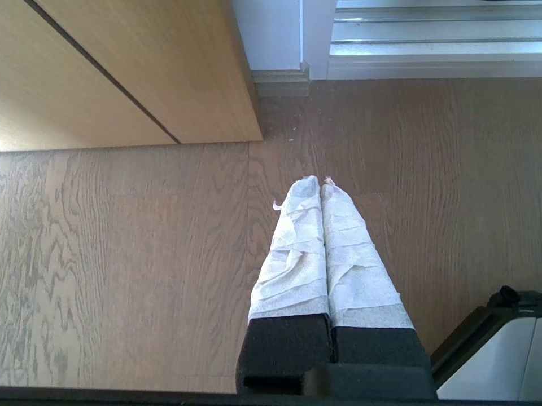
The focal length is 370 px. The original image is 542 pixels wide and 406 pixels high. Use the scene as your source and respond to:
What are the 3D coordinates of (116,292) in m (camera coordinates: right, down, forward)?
(-0.288, 0.168, 0.684)

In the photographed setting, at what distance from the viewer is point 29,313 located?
0.694 metres

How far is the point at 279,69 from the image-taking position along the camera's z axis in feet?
2.124

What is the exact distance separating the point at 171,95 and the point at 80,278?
41.5cm

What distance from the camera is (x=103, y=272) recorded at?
68.9 cm

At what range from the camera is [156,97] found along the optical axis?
498 mm

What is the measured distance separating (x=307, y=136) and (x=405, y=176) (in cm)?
19.5

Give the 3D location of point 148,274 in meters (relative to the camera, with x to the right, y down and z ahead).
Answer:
(-0.227, 0.134, 0.684)

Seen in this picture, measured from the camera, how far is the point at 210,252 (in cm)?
68.2

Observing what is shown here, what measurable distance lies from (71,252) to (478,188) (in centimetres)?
76.7

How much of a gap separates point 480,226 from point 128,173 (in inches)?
26.01

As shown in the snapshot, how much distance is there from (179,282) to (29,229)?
0.309 meters

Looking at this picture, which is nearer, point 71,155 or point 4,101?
point 4,101

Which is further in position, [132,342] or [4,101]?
[132,342]

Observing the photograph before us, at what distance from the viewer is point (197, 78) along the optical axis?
1.476ft

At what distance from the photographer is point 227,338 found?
661 mm

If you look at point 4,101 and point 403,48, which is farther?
point 403,48

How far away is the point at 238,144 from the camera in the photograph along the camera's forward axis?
70.3 centimetres

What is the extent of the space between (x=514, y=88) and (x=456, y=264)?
354 millimetres

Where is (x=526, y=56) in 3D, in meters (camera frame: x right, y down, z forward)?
(0.446, -0.256, 0.625)

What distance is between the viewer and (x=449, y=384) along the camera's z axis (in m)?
0.392
